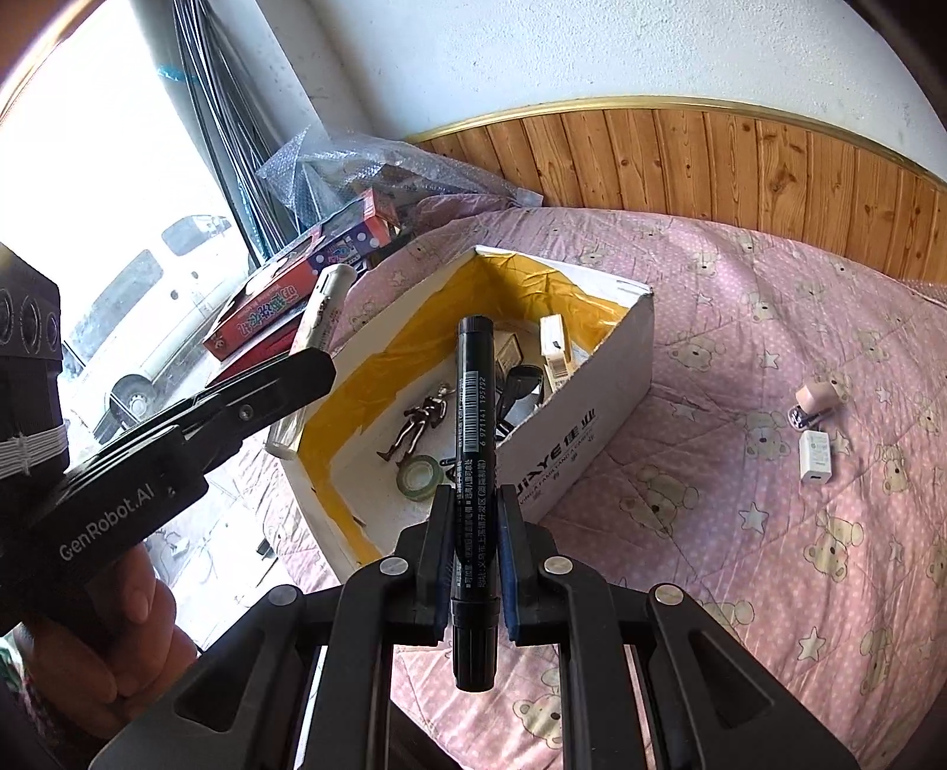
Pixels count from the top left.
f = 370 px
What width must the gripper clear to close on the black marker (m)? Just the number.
0.014
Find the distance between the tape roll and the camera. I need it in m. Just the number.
0.361
